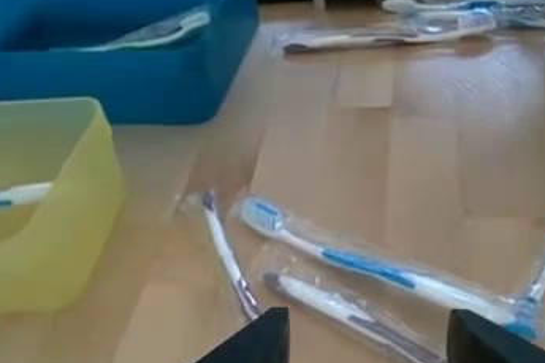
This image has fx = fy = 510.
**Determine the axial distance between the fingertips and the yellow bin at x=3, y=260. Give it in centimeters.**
14.1

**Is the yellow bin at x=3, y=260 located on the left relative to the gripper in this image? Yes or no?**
yes

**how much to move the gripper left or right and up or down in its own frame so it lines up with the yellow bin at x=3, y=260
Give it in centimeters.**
left 17.0, down 4.2

